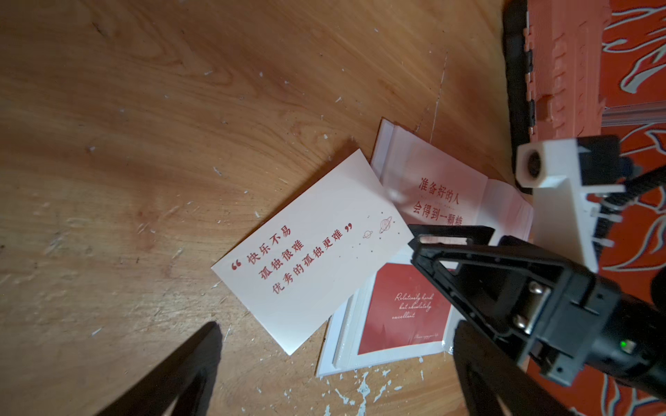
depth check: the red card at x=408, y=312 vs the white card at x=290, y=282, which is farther The red card is further away.
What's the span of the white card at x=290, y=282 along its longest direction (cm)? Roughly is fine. Around 15 centimeters long.
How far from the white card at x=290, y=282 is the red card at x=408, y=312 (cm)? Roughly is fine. Best guess: 16 centimeters.
